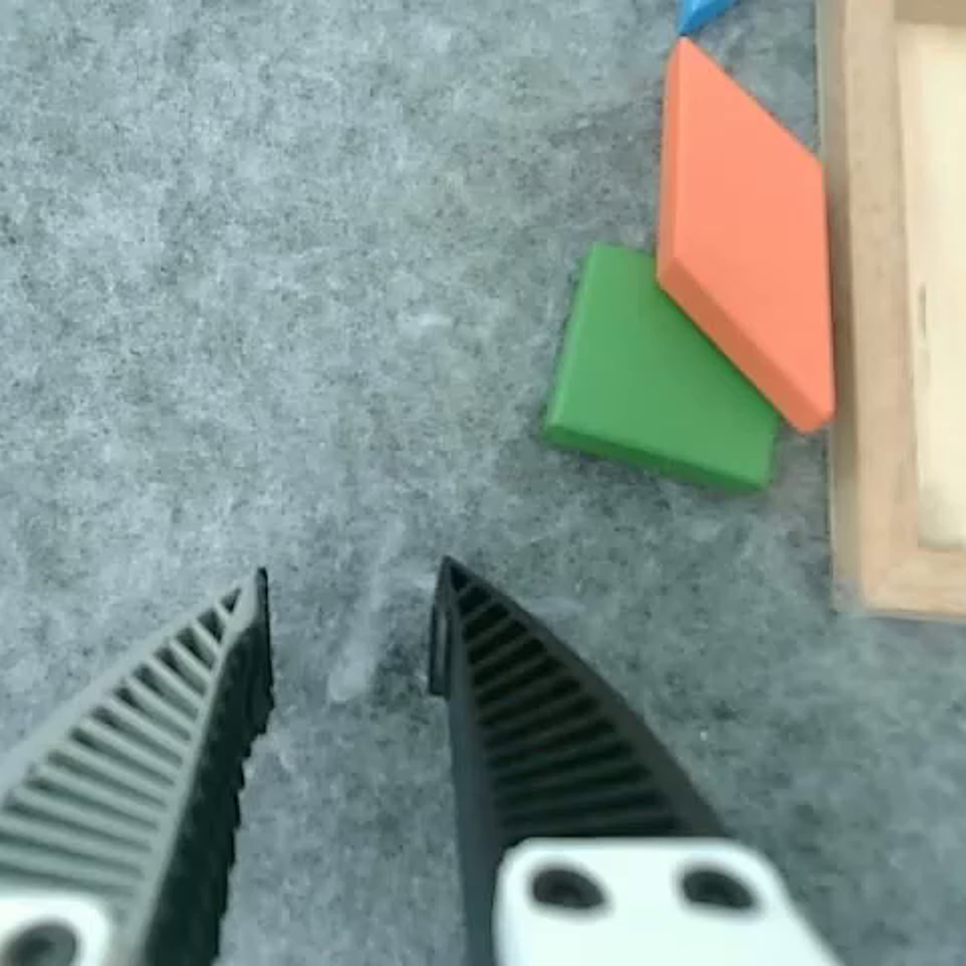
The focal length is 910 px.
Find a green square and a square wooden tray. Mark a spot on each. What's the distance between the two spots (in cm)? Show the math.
Green square: pixel (649, 393), depth ≈ 14.6 cm
Square wooden tray: pixel (918, 71), depth ≈ 16.8 cm
Difference across the image ≈ 8.4 cm
Depth difference = 16.8 − 14.6 = 2.2 cm
Distance = √(difference across the image² + depth difference²) = √(8.4² + 2.2²) = 8.7 cm
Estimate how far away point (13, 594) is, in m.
0.150
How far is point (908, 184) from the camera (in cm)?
16.4
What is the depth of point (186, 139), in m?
0.166
